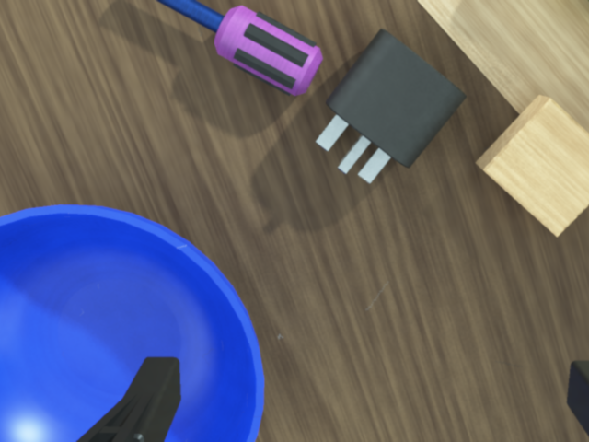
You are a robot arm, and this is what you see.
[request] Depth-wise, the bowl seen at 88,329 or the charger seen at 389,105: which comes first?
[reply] The charger.
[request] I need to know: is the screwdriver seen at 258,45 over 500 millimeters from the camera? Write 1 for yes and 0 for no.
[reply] 0
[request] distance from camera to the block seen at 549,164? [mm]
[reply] 275 millimeters.
